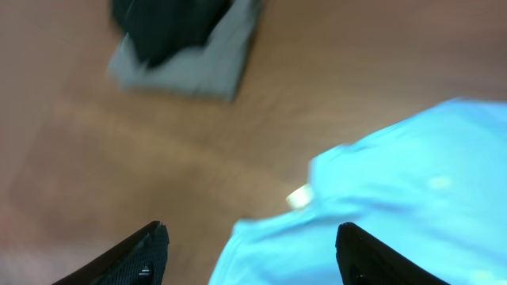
Input: In comparison with the small tag @ 299,198, is the blue fabric @ 413,183 positioned left or right in the photo?
Output: Right
Input: Can you confirm whether the gripper is to the right of the cloth @ 201,74? Return a boolean.
Output: True
Input: vertically in the picture, does the small tag @ 299,198 go down or up to reach the cloth @ 201,74?
Output: Up
Input: Looking at the picture, would you say the black garment @ 168,26 is left or right of the blue fabric @ 413,183?
Output: Left
Input: Down or up in the picture: which way must the cloth @ 201,74 go to end up at the black garment @ 168,26?
Output: Up
